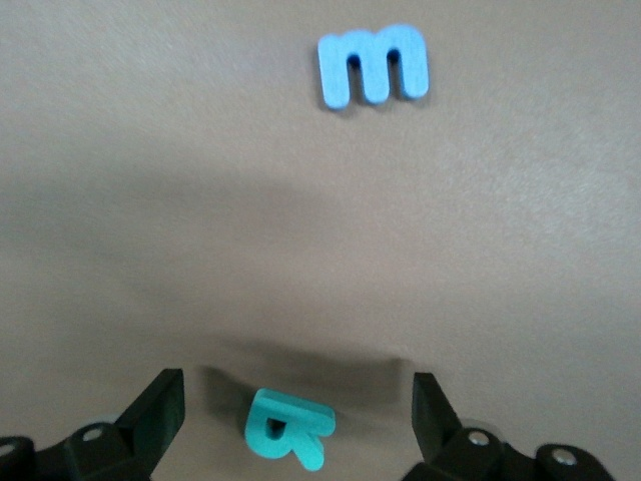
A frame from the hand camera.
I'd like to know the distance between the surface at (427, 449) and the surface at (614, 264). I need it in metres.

0.098 m

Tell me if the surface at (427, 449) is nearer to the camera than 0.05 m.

Nope

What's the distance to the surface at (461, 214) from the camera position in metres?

0.144 m

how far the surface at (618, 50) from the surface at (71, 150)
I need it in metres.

0.200 m

